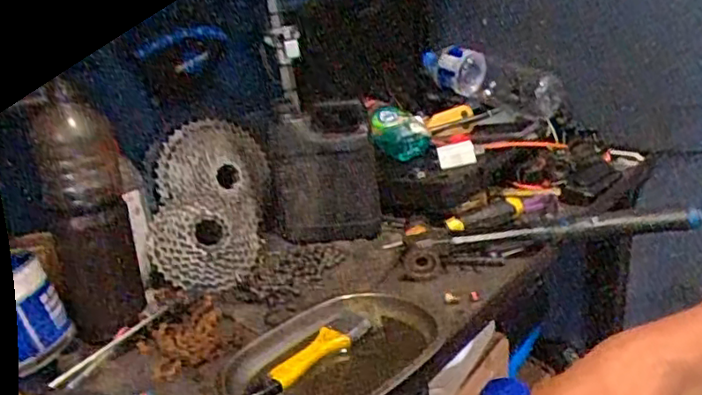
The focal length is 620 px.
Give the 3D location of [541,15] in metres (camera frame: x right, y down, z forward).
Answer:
(0.301, -0.287, 0.976)

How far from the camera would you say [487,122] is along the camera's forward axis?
1.033 meters

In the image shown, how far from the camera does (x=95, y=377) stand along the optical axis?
57.0 centimetres

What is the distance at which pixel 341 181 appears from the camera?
2.683 feet

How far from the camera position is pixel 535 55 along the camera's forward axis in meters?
1.010

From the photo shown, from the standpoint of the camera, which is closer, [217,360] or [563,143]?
[217,360]

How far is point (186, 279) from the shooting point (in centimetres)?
71.6

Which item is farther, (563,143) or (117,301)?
(563,143)

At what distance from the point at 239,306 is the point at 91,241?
0.171 m

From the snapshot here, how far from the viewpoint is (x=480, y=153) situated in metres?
0.861

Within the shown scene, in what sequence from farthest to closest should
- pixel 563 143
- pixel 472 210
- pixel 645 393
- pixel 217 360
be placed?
pixel 563 143 → pixel 472 210 → pixel 217 360 → pixel 645 393

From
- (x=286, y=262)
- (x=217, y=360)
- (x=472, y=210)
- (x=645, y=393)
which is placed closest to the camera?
(x=645, y=393)

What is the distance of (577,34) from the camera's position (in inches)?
36.43

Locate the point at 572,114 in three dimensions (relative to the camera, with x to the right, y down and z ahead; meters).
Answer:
(0.356, -0.134, 0.995)

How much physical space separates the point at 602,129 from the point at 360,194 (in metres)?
0.440

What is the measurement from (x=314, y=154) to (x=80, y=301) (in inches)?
12.61

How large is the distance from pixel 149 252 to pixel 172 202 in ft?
0.225

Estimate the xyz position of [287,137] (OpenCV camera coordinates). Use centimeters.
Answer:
(-8.1, -7.8, 79.6)

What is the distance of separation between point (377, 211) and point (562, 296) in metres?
0.265

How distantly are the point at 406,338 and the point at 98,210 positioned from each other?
32.7 cm

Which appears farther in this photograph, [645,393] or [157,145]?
[157,145]

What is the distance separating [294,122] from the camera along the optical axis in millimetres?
778

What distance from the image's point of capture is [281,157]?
2.676 feet
